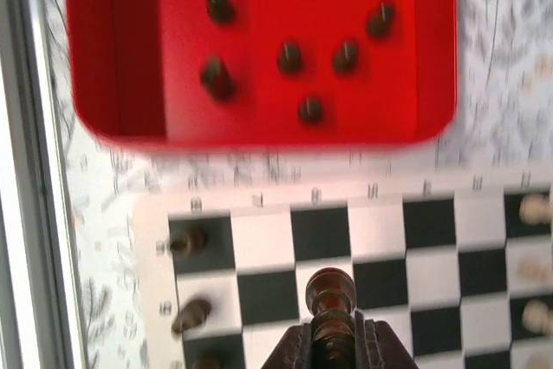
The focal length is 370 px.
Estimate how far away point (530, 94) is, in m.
0.260
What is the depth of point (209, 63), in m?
0.192
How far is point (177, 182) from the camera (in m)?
0.227
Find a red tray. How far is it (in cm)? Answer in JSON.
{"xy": [136, 87], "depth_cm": 21.8}
